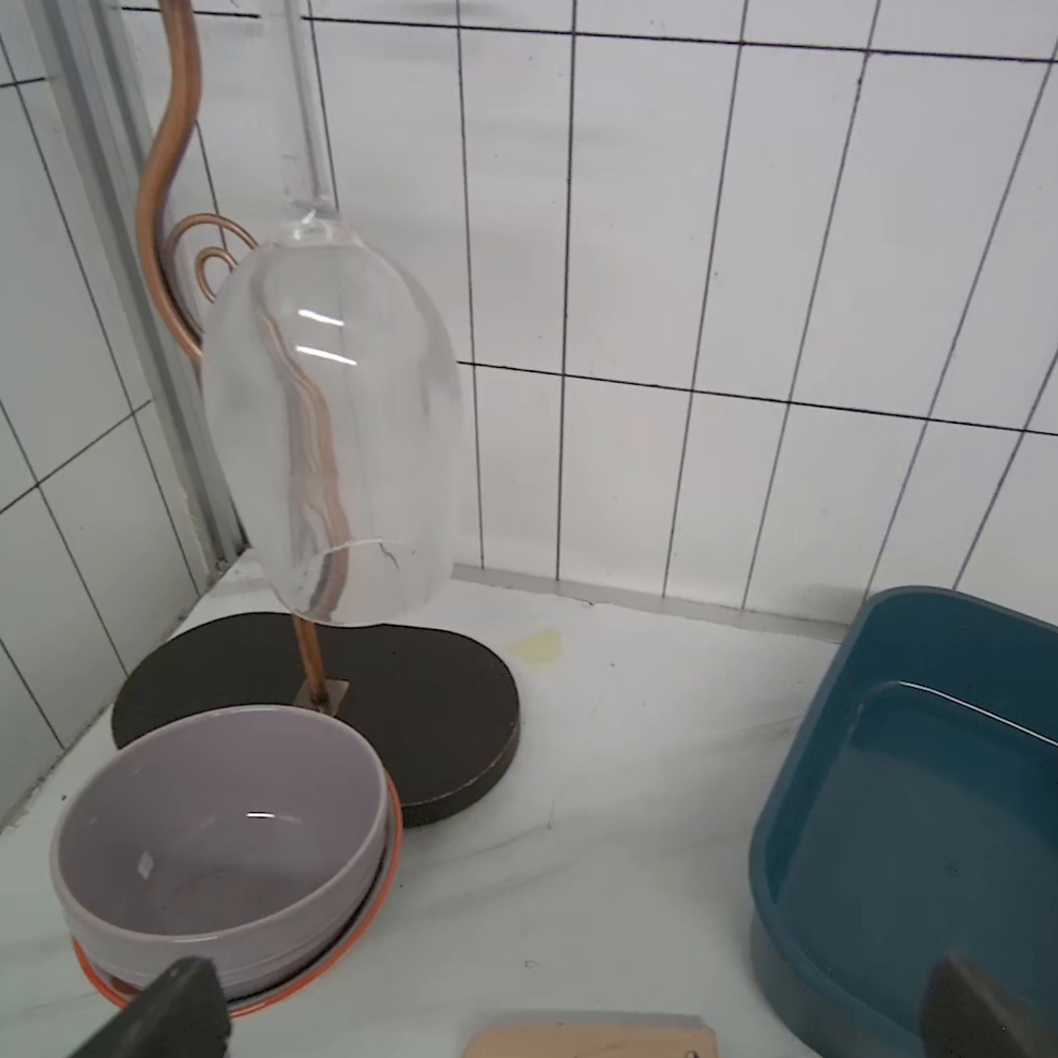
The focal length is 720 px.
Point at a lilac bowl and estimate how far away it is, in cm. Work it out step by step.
Pixel: (216, 837)
Edge pixels: (176, 721), (284, 991)
Span in pixels = sqrt((284 - 176)^2 + (991 - 721)^2) = 291 px
Physical span ≈ 11.3 cm
Distance from the camera = focal length * physical span / span in pixels = 720 * 11.3 / 291 = 28.0 cm
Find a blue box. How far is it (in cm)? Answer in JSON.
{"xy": [994, 827], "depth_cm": 35.6}
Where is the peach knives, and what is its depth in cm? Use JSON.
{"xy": [589, 1057], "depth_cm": 27.4}
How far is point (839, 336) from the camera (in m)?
0.398
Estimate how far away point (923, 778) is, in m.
0.376
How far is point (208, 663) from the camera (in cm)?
40.9
